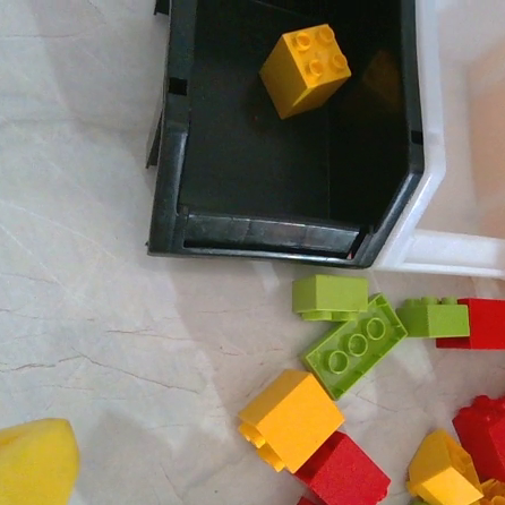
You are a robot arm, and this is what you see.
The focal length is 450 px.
- If I nudge the yellow brick @ 443,476 horizontally to decrease its separation from the gripper, does it move left or right?
= left
- Would pushing the yellow brick @ 443,476 to the left, as seen from the camera, move it toward the yellow lego @ 292,418?
= yes
